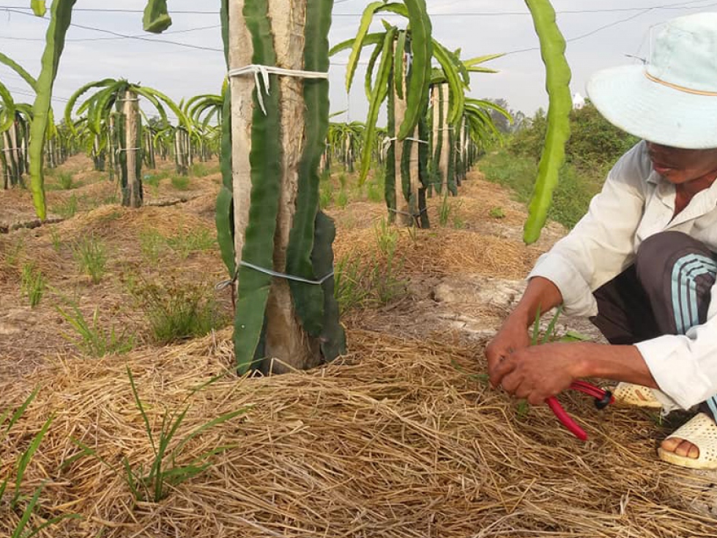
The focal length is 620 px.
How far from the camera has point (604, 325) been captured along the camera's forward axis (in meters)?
2.11

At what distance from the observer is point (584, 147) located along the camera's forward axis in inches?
755

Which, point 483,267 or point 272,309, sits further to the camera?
point 483,267

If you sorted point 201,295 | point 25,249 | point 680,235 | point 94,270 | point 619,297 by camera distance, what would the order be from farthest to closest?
1. point 25,249
2. point 94,270
3. point 201,295
4. point 619,297
5. point 680,235

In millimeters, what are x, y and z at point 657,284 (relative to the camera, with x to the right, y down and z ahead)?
(838, 42, 1701)

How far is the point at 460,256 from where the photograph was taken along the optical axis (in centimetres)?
447

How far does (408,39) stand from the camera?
463 cm

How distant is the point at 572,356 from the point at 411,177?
3898 mm

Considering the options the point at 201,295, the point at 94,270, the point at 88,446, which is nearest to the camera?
the point at 88,446

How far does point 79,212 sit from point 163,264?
3.33 metres

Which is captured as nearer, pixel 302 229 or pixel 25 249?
pixel 302 229

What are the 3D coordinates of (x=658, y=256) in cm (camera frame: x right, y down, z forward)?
(84, -4, 171)

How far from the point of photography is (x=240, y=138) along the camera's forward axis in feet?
5.52

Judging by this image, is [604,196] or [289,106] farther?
[604,196]

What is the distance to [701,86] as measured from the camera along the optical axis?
1.43m

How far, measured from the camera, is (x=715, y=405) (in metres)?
1.69

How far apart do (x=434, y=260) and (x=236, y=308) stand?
283 centimetres

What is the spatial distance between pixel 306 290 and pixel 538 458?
755 millimetres

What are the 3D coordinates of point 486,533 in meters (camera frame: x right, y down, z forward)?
(0.27, 0.55, 1.28)

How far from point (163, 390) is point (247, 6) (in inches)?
40.2

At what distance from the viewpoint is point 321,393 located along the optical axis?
5.36ft

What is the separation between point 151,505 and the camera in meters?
1.25

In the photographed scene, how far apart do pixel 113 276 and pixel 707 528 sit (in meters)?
3.80
